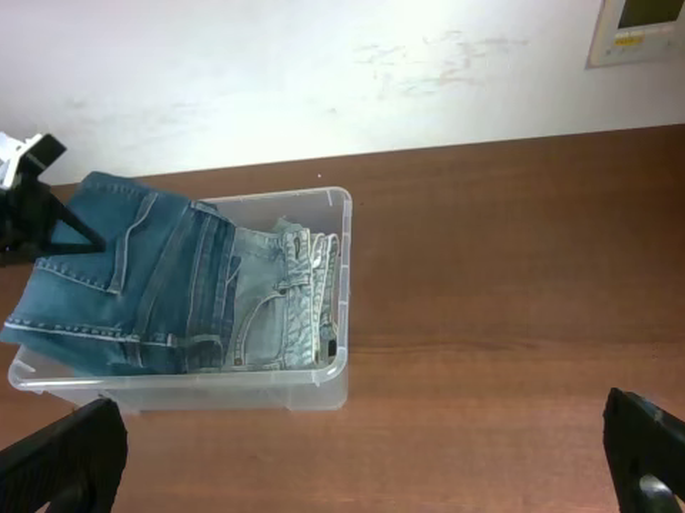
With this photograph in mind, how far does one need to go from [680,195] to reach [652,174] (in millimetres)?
56

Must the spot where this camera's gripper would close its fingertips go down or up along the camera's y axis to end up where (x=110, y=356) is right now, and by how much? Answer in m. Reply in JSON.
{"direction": "down", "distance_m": 0.068}

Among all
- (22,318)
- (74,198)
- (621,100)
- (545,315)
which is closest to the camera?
(22,318)

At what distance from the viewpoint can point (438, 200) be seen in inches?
30.68

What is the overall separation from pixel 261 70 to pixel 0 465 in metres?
0.78

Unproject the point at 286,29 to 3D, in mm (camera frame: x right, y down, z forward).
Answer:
(-86, -348, 705)

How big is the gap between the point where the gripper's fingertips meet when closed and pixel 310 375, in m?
0.38

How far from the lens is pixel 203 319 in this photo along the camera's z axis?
21.70 inches

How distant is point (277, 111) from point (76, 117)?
372 mm

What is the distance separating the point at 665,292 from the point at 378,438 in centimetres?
42.7

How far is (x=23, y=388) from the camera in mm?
511

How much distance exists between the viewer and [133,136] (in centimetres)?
86.8

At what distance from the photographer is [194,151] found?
0.89 meters

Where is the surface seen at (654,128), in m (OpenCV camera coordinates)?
(0.555, -0.227, 0.813)

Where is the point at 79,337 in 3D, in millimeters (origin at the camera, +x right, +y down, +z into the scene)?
(-255, 78, 448)

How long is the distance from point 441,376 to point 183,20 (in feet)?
2.10

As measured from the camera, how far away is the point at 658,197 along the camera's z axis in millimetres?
716

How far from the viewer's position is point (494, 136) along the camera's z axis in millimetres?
844

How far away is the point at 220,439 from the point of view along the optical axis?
1.886ft

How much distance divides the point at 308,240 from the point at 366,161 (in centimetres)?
31.8

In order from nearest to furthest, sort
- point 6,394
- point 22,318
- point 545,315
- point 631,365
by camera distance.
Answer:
1. point 22,318
2. point 631,365
3. point 545,315
4. point 6,394

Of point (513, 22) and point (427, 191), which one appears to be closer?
point (513, 22)

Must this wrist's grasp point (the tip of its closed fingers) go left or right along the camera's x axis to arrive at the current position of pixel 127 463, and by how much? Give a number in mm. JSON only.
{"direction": "left", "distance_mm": 41}

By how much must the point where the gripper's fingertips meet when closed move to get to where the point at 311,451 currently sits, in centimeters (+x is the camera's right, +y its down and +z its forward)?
(-3.6, 19.7, 45.5)

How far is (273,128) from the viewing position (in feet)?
2.78

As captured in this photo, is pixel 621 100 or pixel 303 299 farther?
pixel 621 100

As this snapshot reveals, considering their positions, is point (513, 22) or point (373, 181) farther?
point (373, 181)
